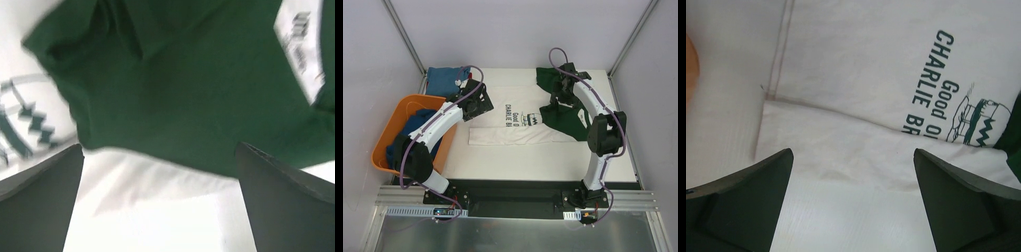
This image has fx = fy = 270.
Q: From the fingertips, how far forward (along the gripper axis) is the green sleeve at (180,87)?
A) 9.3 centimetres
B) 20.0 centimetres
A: A)
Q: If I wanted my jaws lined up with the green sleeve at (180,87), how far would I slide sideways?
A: 1.9 centimetres to the right.
